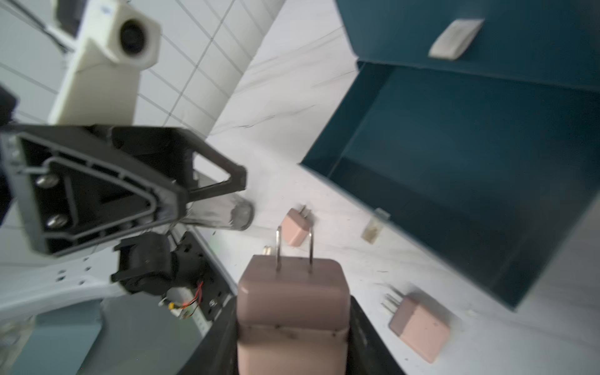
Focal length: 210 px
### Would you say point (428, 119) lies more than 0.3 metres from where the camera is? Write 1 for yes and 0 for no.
0

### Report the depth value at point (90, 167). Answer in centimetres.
~10.7 centimetres.

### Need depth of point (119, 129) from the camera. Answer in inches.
~5.1 inches.

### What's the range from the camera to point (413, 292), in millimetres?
~248 millimetres.

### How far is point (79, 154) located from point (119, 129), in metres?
~0.033 metres.

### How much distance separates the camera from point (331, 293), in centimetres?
~7.0 centimetres.

